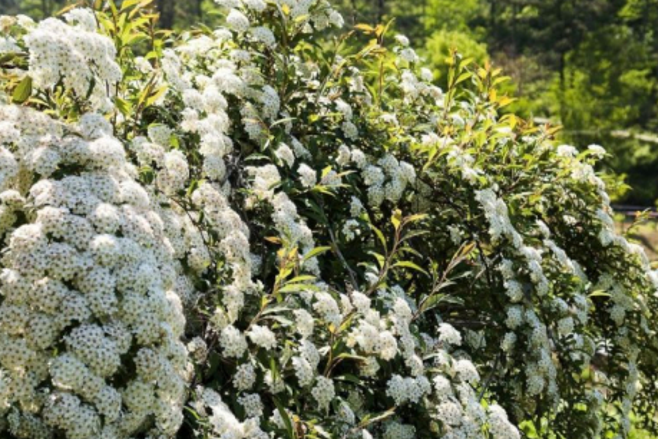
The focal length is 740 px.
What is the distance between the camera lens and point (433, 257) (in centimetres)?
355

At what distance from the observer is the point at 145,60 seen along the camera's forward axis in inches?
121

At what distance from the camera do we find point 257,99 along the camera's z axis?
118 inches

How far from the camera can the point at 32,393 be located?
1.71 metres

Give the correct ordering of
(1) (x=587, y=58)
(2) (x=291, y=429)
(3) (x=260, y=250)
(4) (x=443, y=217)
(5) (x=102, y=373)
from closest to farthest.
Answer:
(5) (x=102, y=373)
(2) (x=291, y=429)
(3) (x=260, y=250)
(4) (x=443, y=217)
(1) (x=587, y=58)

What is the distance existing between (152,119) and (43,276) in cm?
121

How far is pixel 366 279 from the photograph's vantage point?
301cm

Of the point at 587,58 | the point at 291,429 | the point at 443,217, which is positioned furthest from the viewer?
the point at 587,58

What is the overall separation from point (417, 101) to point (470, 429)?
6.60 ft

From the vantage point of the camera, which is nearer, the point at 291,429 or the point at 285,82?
the point at 291,429

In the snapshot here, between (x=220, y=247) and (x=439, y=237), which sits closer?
(x=220, y=247)

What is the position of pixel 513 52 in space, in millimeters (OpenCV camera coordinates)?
(9541, -8615, 37647)

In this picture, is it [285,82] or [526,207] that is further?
[526,207]

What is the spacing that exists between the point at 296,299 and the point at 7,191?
1.08 m

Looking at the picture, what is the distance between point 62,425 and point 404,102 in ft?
9.14

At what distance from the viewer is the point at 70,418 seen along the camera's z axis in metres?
1.65

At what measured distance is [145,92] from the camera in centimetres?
245

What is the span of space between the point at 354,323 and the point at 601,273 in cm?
195

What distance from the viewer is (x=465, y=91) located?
3946 millimetres

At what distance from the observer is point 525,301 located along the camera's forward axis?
3365 mm

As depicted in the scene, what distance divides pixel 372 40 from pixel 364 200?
91 cm

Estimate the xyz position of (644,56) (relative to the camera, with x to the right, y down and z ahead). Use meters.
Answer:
(15.96, -8.23, 36.87)

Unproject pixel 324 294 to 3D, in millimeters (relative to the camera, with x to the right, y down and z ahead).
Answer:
(-14, 250, 2455)
